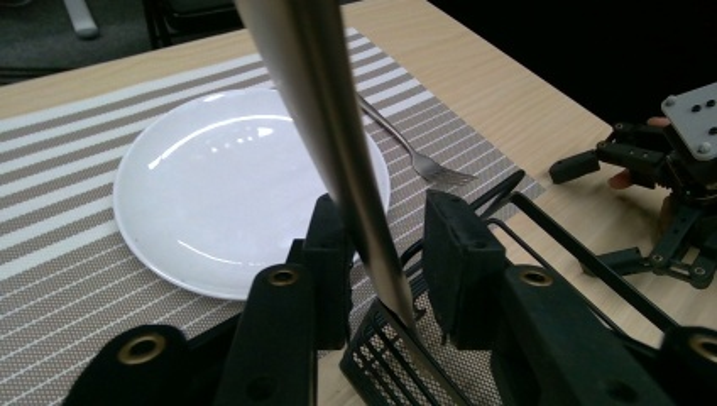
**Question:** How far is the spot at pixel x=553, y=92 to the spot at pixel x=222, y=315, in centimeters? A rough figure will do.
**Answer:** 43 cm

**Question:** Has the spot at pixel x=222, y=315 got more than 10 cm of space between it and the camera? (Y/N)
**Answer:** Y

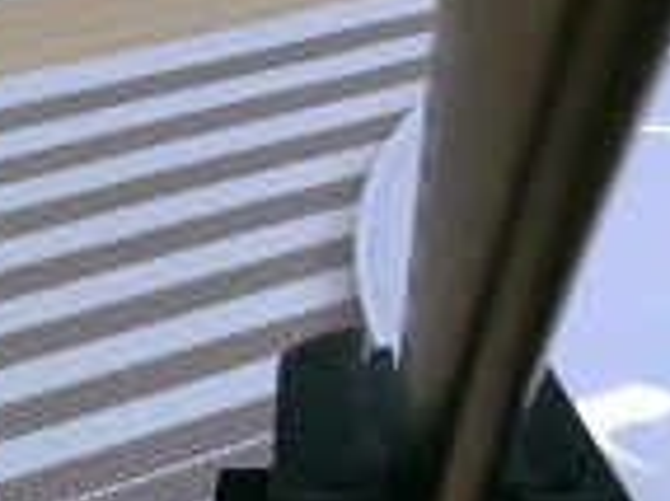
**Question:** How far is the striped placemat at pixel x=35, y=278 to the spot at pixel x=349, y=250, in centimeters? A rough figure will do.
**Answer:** 9 cm

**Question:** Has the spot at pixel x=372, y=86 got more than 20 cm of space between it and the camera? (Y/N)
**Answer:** Y

